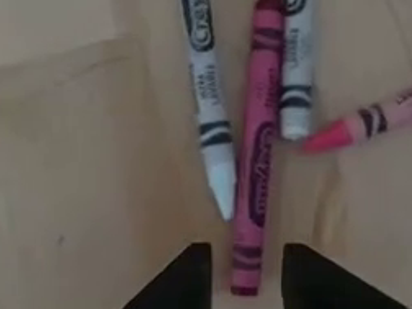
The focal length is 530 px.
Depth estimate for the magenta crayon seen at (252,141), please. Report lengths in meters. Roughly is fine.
0.15m.
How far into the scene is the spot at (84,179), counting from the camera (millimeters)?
151mm.
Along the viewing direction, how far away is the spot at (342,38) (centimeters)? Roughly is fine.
15cm.
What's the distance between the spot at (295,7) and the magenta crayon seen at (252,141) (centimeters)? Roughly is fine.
4cm.
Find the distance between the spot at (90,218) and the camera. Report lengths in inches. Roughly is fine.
6in.
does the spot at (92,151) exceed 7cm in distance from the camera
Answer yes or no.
Yes.
